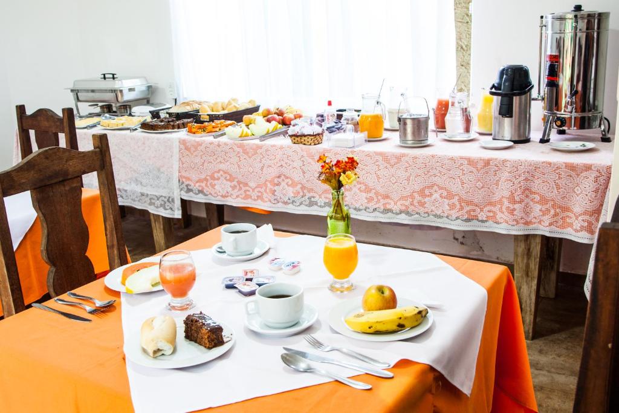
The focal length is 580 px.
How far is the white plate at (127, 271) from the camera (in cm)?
125.4
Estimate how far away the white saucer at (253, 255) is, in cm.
135.6
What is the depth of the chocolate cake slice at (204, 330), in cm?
94.5
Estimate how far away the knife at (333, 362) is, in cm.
88.4
